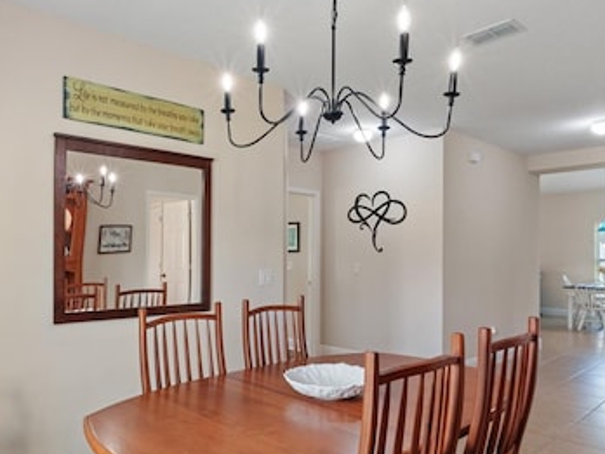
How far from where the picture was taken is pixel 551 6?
2734 mm

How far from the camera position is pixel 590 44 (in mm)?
3202

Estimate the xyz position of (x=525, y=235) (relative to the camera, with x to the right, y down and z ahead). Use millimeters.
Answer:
(2738, 132, 6467)

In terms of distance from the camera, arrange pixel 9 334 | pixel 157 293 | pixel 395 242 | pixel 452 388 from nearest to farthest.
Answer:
pixel 452 388 < pixel 9 334 < pixel 157 293 < pixel 395 242

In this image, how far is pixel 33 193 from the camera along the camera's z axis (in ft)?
8.19

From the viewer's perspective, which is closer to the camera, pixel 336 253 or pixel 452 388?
pixel 452 388

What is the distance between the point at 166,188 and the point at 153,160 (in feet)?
0.59

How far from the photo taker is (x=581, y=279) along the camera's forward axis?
10.2m

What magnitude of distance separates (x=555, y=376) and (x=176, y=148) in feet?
14.5

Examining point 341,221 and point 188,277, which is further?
point 341,221

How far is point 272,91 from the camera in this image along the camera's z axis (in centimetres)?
375

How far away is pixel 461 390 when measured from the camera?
1.33 m

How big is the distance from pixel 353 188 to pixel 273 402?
13.7ft

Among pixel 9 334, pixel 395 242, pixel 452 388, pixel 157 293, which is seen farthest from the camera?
pixel 395 242

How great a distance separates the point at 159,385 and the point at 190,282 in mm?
1114

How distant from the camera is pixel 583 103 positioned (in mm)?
4369

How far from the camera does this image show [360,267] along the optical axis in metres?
5.65

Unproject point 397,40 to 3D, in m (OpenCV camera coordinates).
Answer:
(0.53, -1.07, 3.06)

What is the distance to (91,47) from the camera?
2.78 meters

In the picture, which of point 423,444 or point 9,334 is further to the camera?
point 9,334

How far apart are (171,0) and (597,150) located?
532 cm

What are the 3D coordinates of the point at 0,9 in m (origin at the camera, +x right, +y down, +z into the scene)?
(-1.51, -1.08, 2.47)

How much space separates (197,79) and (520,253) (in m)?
4.69
